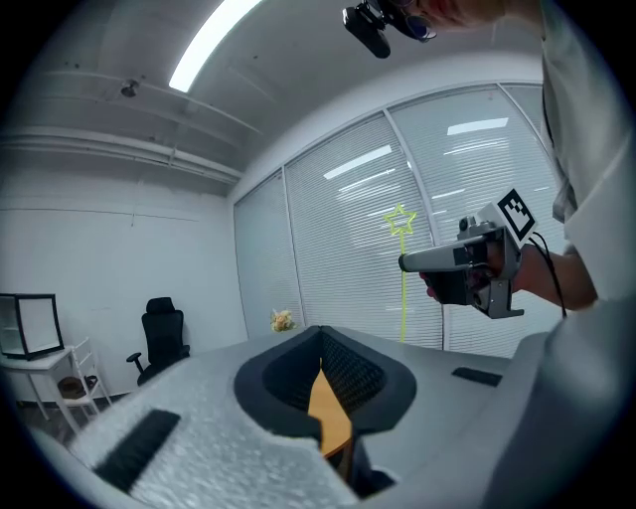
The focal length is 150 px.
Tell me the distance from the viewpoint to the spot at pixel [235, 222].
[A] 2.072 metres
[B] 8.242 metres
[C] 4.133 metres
A
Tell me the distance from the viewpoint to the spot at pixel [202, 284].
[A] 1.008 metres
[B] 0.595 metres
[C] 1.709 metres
C
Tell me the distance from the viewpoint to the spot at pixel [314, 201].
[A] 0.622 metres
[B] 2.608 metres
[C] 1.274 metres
C
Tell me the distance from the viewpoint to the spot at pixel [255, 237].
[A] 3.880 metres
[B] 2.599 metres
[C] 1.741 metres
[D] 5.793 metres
C
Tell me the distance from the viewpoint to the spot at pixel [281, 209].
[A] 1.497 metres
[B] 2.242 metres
A
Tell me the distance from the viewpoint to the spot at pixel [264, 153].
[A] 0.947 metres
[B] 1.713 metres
B
